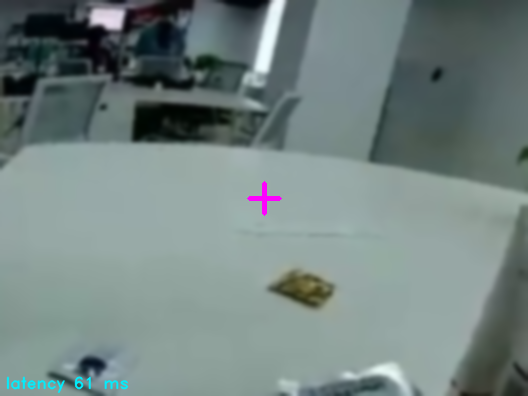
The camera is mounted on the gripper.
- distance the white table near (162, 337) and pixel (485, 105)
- ~323.1 centimetres.
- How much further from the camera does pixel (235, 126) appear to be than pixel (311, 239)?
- ~282.4 centimetres.
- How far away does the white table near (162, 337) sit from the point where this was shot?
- ~35.5 centimetres.
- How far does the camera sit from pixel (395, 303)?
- ~47.1 centimetres.
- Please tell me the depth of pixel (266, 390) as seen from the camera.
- ~30.6 centimetres.
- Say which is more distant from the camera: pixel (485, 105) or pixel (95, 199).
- Pixel (485, 105).
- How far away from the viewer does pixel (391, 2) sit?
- ~290.0 centimetres.
